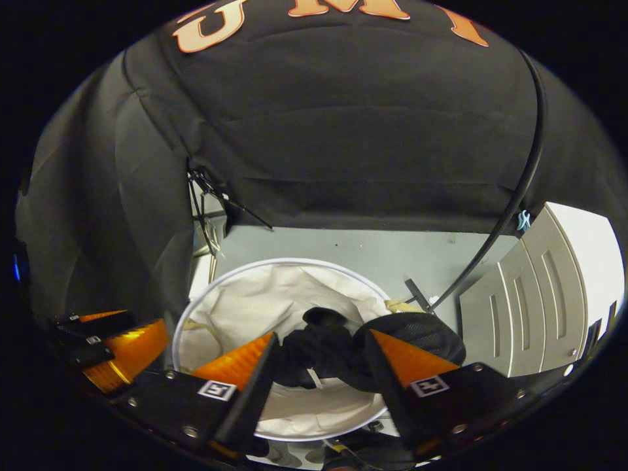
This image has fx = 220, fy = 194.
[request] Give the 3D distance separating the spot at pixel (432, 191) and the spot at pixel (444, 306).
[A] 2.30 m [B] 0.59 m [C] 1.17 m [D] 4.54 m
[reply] [B] 0.59 m
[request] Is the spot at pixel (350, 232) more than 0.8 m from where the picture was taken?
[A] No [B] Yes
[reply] [B] Yes
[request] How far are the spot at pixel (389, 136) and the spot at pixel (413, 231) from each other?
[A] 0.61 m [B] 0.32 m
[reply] [A] 0.61 m
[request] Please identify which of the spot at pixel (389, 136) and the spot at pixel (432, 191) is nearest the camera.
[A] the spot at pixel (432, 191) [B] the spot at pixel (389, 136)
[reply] [B] the spot at pixel (389, 136)
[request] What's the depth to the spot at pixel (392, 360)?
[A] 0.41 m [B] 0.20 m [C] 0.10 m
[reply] [C] 0.10 m
